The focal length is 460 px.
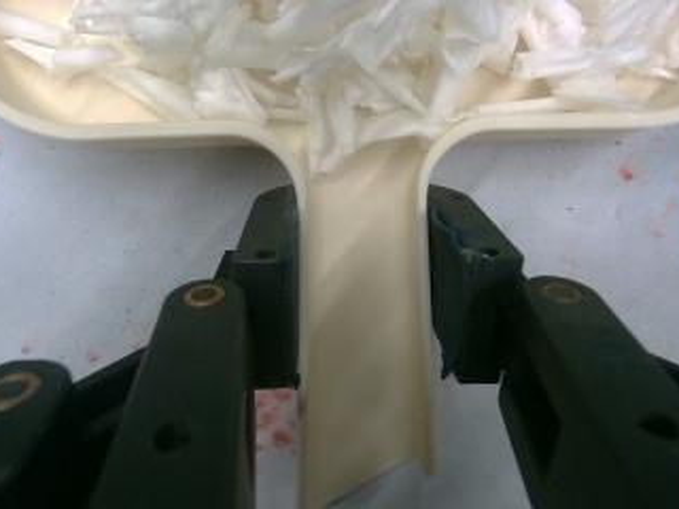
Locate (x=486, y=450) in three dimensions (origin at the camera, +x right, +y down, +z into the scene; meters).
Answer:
(0.035, 0.046, 0.109)

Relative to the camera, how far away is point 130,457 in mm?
45

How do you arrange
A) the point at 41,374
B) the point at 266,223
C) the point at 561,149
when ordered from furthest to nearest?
the point at 561,149, the point at 266,223, the point at 41,374

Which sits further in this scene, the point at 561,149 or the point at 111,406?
the point at 561,149

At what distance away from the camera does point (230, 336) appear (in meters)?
0.062

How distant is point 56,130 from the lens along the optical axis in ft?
0.277

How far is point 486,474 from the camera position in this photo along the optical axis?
0.109 meters

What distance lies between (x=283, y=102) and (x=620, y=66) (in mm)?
71

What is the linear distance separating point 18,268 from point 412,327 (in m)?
0.099

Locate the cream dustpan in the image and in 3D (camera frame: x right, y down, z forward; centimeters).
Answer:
[368, 350], at (0.6, 2.0, 9.7)

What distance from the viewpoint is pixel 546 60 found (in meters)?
0.096

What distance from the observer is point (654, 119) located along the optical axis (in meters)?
0.087

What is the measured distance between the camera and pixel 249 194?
0.359 ft

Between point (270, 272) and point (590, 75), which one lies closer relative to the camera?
point (270, 272)

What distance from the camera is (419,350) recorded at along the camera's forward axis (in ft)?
0.320

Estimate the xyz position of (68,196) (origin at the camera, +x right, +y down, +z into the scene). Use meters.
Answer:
(-0.068, -0.015, 0.114)

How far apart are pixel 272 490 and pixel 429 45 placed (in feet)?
0.351
